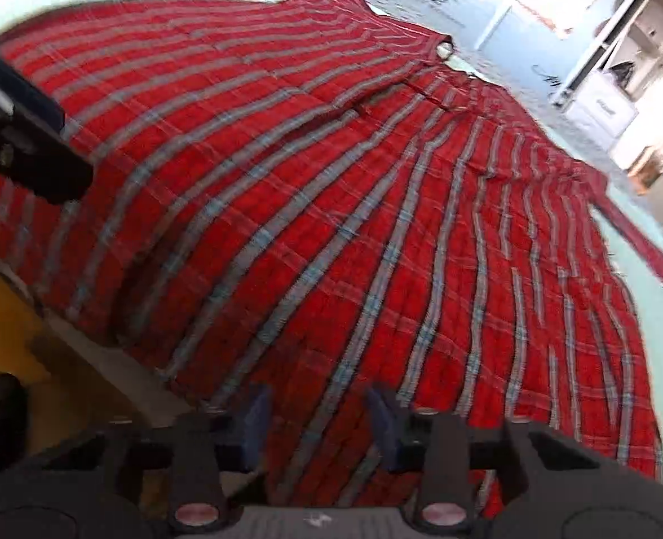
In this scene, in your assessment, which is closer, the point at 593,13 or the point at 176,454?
the point at 176,454

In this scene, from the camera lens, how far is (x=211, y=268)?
0.163m

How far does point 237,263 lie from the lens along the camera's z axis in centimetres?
16.4

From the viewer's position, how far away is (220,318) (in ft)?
0.527

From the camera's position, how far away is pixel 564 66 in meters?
1.966

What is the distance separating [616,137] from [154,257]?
265.1 centimetres

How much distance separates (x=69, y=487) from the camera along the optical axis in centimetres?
5.4

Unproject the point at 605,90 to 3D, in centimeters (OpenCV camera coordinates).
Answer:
(157.2, -105.7, 190.0)

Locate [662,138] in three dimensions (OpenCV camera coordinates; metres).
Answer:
(2.461, -1.017, 2.321)

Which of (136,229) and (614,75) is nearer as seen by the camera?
(136,229)

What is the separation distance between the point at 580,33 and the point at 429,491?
2.641m

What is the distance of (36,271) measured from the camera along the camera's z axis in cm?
16.3

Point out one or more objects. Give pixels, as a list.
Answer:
- garment [322, 195]

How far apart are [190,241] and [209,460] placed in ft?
0.359

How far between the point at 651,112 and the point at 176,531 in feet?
11.088

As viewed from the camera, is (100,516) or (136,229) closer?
(100,516)

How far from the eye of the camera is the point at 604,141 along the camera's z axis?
202.8 centimetres

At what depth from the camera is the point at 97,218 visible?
160 mm
